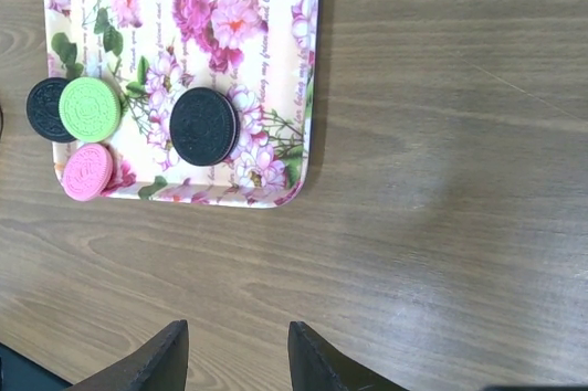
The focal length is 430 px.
the pink cookie at (91, 167) lateral offset from the jaws: 11 centimetres to the left
end effector approach offset of the black cookie at (203, 117): 15 centimetres
jaw tips to the floral tray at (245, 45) forward along the gripper's pointing direction: 17 centimetres
fingertip plane to the pink cookie at (91, 167): 17 centimetres
end effector advance needed to reach the green round cookie at (91, 108): 19 centimetres
lateral correction for the black cookie at (203, 117): 2 centimetres to the left
